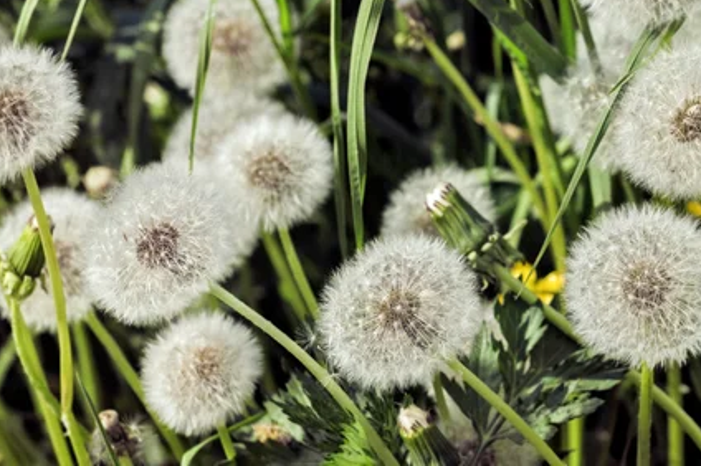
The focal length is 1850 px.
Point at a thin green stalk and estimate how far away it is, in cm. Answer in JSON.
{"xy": [57, 294], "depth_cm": 51.6}
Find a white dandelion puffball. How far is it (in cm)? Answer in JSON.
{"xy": [645, 286], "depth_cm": 48.9}
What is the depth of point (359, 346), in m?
0.49
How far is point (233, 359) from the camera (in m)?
0.54
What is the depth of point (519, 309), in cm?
54.5
